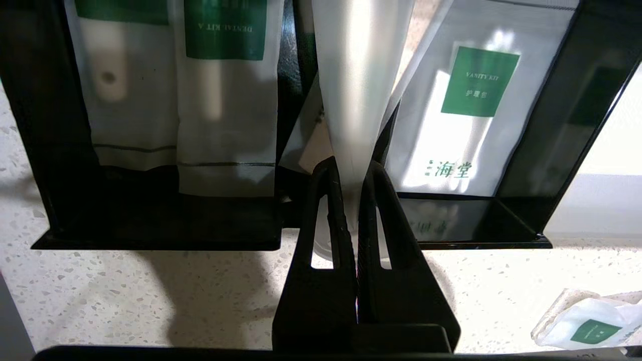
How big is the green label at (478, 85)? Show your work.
Physical span ~ 2.8 cm
Endpoints: (471, 115), (488, 51)
Span in the image = sqrt((488 - 471)**2 + (115 - 51)**2) = 66 px
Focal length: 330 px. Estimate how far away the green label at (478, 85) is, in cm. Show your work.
Distance = focal length * physical span / span in the image = 330 * 2.8 / 66 = 14.0 cm
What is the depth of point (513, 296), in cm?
26.2
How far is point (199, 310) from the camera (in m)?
0.214
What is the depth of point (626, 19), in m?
0.124
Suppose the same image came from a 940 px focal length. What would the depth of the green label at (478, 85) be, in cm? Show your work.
Distance = focal length * physical span / span in the image = 940 * 2.8 / 66 = 39.9 cm
